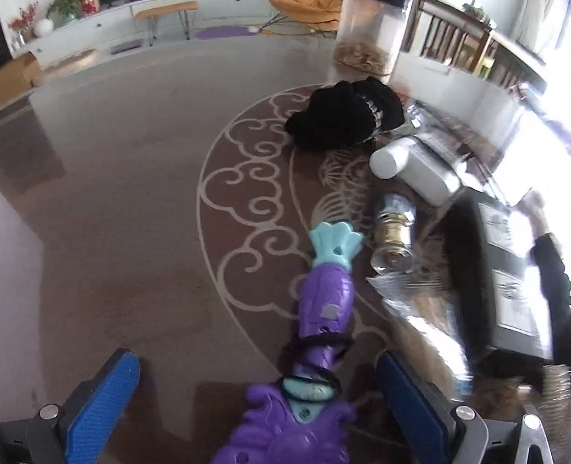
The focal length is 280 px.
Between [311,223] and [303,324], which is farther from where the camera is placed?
[311,223]

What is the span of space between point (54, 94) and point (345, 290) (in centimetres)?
42.4

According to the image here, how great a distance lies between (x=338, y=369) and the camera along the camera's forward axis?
0.116 m

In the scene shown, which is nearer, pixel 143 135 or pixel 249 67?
pixel 143 135

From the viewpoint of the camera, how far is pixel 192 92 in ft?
0.788

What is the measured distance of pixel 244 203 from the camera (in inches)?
6.45

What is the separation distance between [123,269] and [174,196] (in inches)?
2.17

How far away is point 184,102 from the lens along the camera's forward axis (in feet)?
0.751

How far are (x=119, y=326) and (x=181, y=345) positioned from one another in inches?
1.34

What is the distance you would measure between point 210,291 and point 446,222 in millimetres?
158

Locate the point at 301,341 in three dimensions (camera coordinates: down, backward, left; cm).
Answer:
(4.4, -10.7, -0.7)

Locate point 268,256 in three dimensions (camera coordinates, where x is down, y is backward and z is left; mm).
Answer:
(13, -145, 9)

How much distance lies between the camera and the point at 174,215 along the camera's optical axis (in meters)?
0.154

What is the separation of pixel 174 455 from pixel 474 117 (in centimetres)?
48.3

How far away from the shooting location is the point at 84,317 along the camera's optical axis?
0.367 ft

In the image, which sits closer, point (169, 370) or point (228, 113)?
point (169, 370)

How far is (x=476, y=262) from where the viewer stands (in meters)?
0.128

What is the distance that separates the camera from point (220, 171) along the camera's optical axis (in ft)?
0.582

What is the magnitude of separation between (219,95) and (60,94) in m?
0.239

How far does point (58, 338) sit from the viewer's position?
0.102m

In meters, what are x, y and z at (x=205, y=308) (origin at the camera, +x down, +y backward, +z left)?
(0.035, -0.125, 0.037)

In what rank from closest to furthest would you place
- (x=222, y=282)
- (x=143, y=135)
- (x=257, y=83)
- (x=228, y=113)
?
(x=222, y=282) → (x=143, y=135) → (x=228, y=113) → (x=257, y=83)

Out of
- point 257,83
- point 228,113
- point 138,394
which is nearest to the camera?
point 138,394
